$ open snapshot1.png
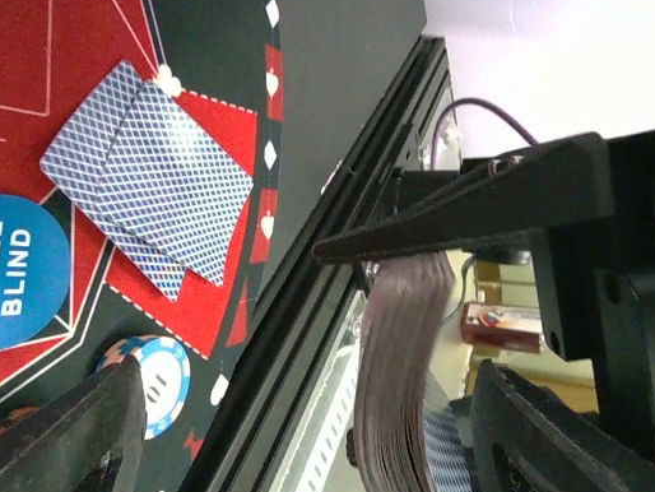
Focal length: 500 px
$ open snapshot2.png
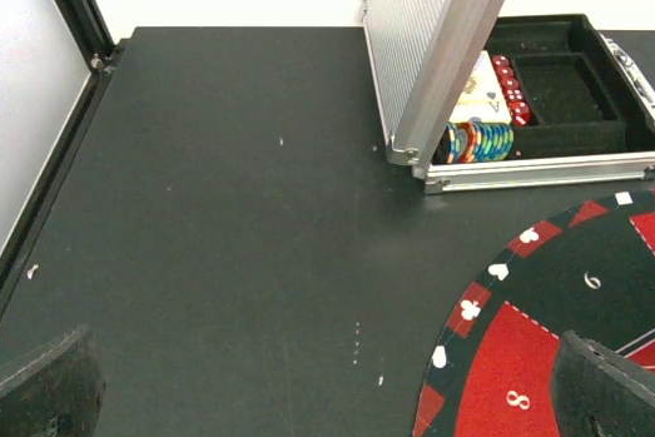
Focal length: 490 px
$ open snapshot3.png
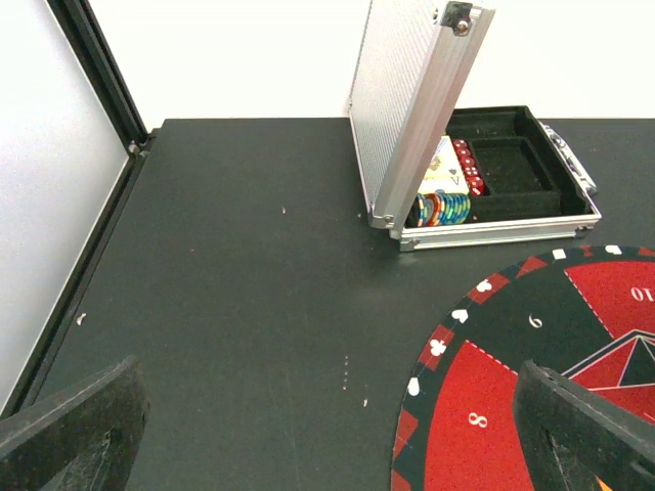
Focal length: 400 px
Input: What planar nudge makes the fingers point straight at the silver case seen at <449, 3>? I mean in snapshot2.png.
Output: Right by 6.5 centimeters, then up by 4.9 centimeters
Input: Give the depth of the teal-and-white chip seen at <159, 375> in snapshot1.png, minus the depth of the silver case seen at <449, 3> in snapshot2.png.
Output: -7.4 centimeters
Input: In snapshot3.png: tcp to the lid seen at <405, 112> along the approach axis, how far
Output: Approximately 24.2 centimeters
